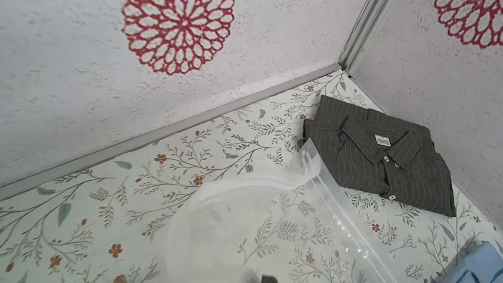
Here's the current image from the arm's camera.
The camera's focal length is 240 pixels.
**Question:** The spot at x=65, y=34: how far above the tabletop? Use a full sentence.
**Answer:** The spot at x=65, y=34 is 18.2 cm above the tabletop.

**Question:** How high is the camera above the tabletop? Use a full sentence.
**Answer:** The camera is 38.3 cm above the tabletop.

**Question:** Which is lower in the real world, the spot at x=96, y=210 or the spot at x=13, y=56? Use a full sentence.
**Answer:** The one that's lower is the spot at x=96, y=210.

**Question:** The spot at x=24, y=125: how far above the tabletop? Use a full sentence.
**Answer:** Measured up from the tabletop, the spot at x=24, y=125 is at 8.4 cm.

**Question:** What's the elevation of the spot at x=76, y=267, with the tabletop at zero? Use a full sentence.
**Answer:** Relative to the tabletop, the height of the spot at x=76, y=267 is 0.0 cm.

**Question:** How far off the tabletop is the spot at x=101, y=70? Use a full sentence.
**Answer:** Relative to the tabletop, the height of the spot at x=101, y=70 is 13.0 cm.

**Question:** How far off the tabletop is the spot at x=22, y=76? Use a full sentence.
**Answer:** The spot at x=22, y=76 is 14.9 cm above the tabletop.

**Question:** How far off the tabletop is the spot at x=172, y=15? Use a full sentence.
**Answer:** Relative to the tabletop, the height of the spot at x=172, y=15 is 17.9 cm.

